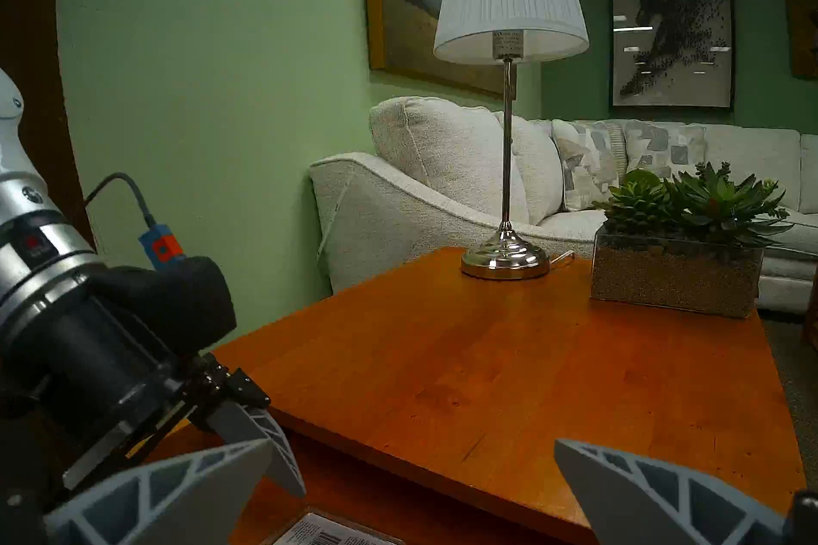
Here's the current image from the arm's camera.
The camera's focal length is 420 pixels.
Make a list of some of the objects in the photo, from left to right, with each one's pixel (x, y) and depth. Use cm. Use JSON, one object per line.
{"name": "patterned throw pillow", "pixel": [592, 156], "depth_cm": 197.5}
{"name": "patterned throw pillow", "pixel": [666, 150], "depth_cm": 216.0}
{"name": "green succulent planter", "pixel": [720, 280], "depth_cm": 46.6}

